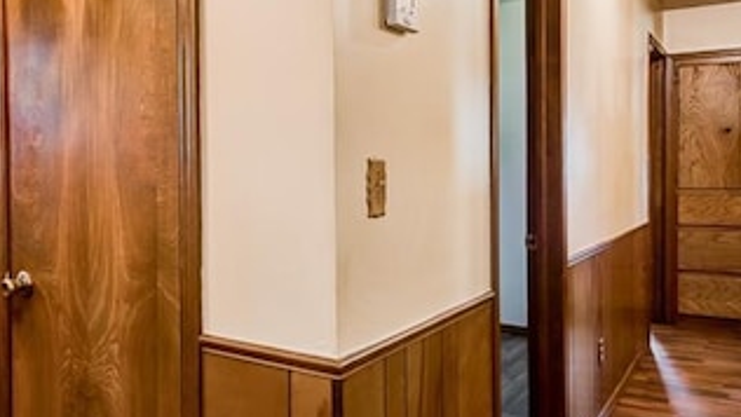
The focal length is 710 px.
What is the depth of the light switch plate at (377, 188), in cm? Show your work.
Edges: (376, 158), (376, 219)
Real size ~ 12.9 cm
Size in the image = 219 - 158 = 61 px
Depth = focal length * real size / size in the image = 710 * 12.9 / 61 = 150.1 cm
